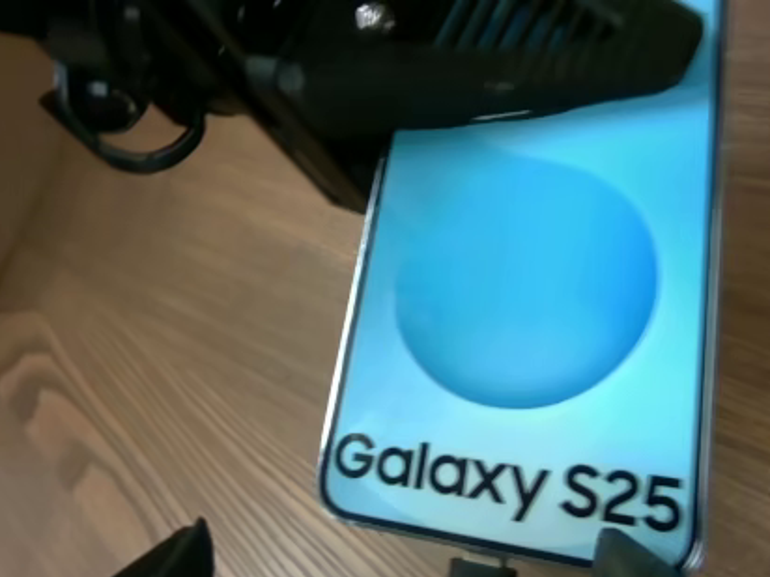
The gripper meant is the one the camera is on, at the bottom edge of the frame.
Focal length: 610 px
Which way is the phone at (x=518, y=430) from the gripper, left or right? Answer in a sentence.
Relative to the gripper, the phone at (x=518, y=430) is on the right.
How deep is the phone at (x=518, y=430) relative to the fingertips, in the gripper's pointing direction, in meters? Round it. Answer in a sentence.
Moving straight along its axis, the tool tip reaches the level of the phone at (x=518, y=430) after 0.02 m.
